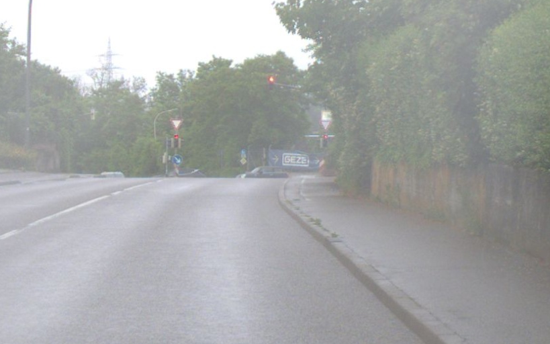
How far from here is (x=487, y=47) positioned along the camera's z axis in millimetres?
26145

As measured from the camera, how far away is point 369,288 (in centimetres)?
2002

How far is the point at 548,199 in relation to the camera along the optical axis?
75.8 ft

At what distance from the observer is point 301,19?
45.0m

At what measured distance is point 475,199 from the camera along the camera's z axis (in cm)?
2955
